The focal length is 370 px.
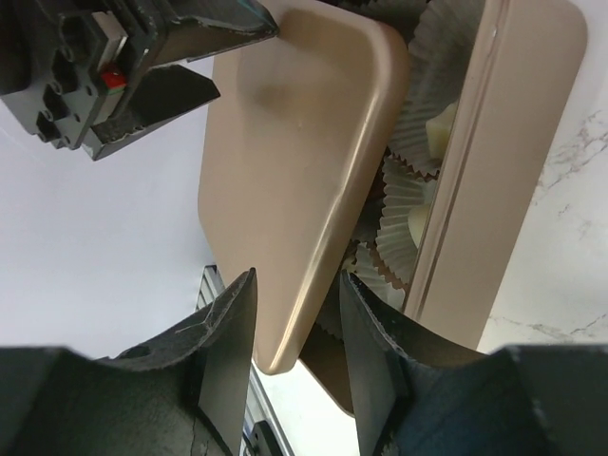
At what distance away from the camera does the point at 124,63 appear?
12.6cm

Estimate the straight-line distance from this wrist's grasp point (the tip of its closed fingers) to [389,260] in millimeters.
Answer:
56

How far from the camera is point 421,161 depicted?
165mm

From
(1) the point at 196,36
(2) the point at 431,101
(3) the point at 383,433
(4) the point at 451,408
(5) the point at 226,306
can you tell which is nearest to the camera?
(4) the point at 451,408

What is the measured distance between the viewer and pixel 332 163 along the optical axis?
148 millimetres

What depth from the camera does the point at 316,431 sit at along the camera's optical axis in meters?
0.292

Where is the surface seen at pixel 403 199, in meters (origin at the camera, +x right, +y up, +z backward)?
(0.048, 0.014, -0.177)

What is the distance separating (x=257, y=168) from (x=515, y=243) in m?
0.134

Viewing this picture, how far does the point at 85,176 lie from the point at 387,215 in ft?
1.052

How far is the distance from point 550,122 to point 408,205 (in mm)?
64

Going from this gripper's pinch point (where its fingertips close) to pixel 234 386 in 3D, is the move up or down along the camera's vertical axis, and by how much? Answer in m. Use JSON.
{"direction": "down", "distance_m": 0.020}

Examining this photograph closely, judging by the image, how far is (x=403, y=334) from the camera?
0.084 metres

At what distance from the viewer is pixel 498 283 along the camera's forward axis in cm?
16.3

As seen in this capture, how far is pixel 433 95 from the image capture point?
0.547 feet

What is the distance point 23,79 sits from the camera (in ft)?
0.433

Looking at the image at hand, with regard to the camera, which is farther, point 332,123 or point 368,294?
point 332,123

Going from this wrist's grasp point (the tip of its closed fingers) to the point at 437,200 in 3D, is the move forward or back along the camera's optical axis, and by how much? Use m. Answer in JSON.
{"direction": "back", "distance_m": 0.025}

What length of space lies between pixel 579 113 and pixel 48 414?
17.5 cm

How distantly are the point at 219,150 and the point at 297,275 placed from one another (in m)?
0.132

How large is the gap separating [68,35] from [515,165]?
15.7 cm

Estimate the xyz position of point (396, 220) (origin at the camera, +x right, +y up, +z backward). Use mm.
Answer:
(45, 4, -179)

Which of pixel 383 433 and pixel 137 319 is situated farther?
pixel 137 319

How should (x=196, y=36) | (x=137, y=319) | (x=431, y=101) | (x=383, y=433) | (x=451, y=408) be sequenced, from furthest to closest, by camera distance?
(x=137, y=319) > (x=431, y=101) > (x=196, y=36) > (x=383, y=433) > (x=451, y=408)

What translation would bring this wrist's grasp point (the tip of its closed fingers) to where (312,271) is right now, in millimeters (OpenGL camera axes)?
(6, 2, -15)

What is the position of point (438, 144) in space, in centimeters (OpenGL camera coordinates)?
(5.6, 3.5, -15.2)

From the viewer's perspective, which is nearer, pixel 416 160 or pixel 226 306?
pixel 226 306

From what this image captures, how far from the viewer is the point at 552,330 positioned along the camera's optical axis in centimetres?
14.8
